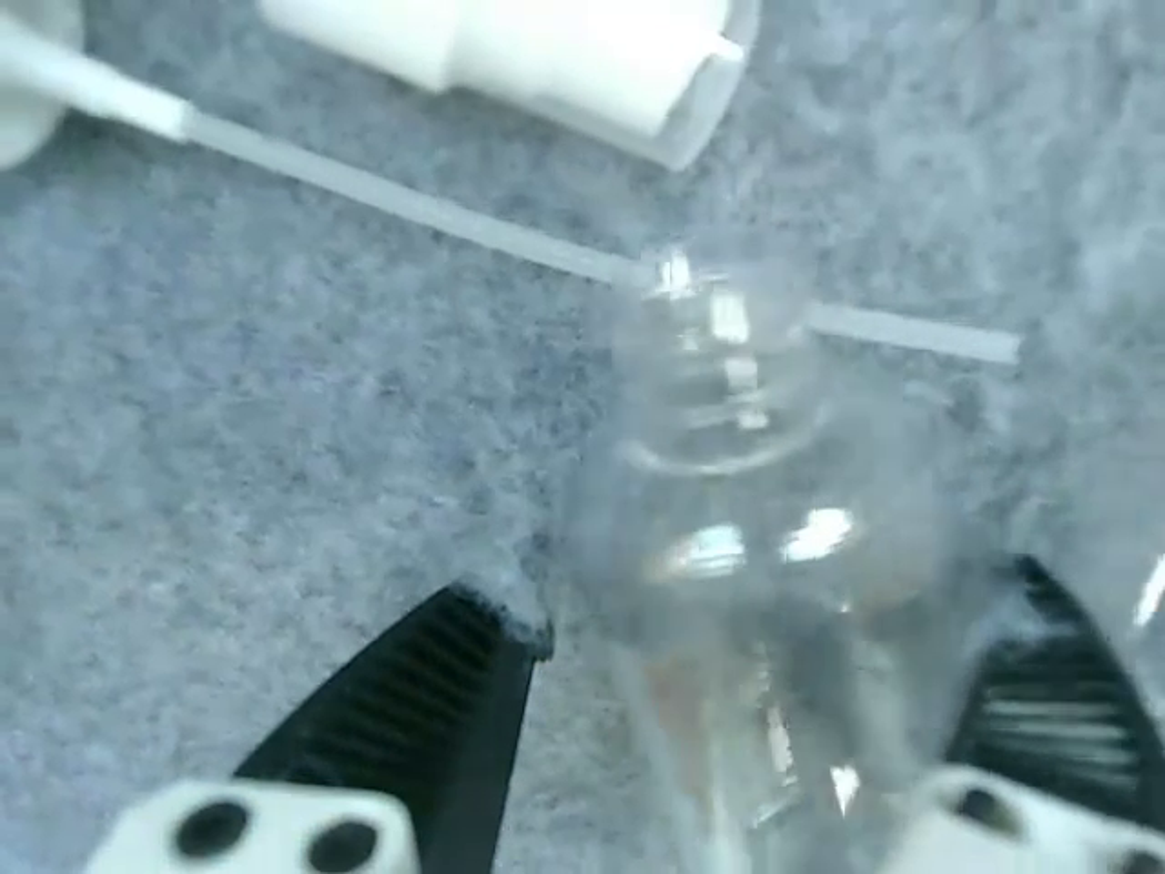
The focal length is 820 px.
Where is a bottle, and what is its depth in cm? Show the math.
Location: (754, 545)
Edges: (567, 550), (931, 586)
Span in pixels = sqrt((931 - 567)^2 + (586 - 550)^2) = 366 px
Actual span ≈ 5.2 cm
Depth = focal length * actual span / span in pixels = 820 * 5.2 / 366 = 11.7 cm
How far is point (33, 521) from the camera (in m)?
0.130
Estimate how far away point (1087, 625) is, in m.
0.100
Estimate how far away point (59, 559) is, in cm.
13.3
